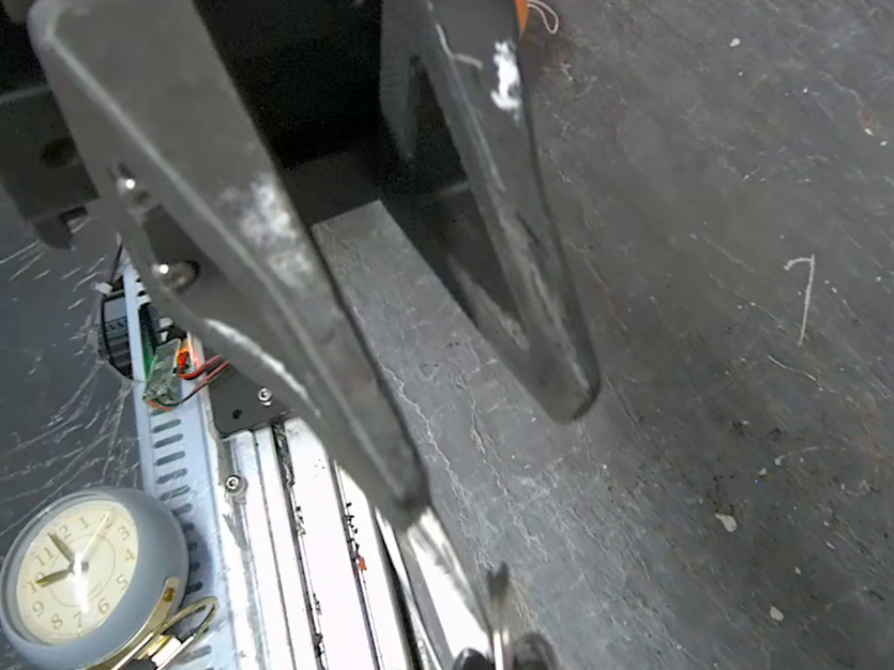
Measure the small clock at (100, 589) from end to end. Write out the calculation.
Actual size ≈ 10.3 cm
Edges: (35, 515), (167, 664)
Apparent size = √((167 - 35)² + (664 - 515)²) = 199 px
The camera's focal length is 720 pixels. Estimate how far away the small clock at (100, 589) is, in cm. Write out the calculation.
Distance = focal length · actual size / apparent size = 720 · 10.3 / 199 = 37.3 cm
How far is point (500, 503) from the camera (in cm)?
44.0
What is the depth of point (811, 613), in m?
0.41
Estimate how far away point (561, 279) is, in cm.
11.4
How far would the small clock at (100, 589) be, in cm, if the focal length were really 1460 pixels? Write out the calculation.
Distance = focal length · actual size / apparent size = 1460 · 10.3 / 199 = 75.6 cm
